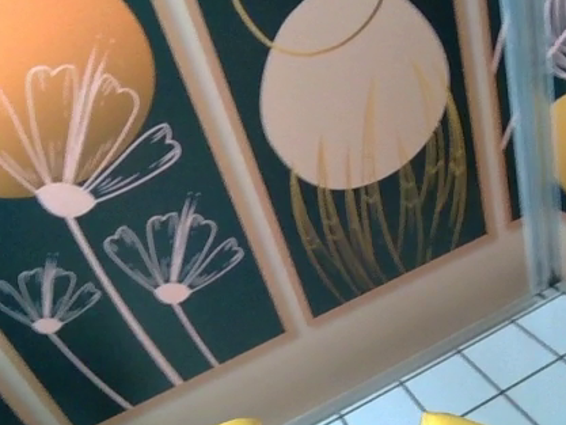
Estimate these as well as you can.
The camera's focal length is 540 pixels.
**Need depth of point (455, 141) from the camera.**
29in.

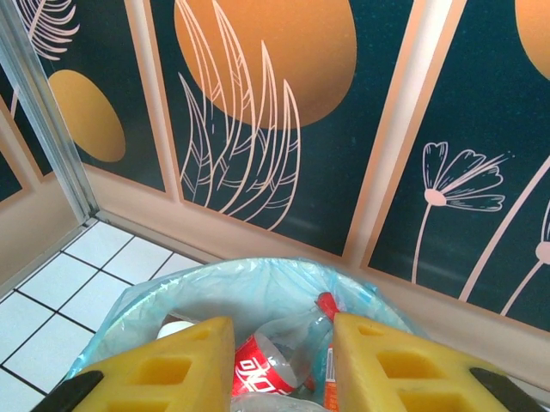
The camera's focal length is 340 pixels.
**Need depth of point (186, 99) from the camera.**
19in.

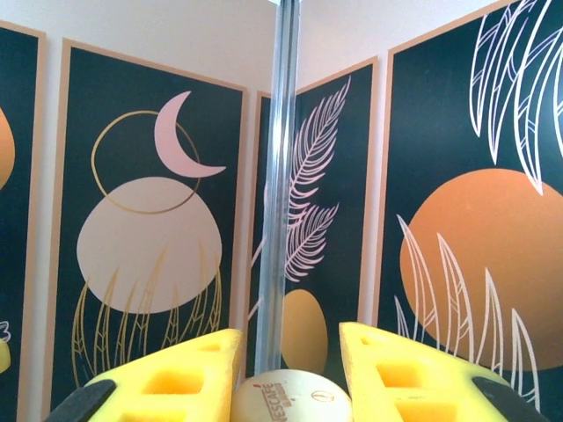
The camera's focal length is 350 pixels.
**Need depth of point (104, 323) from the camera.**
24in.

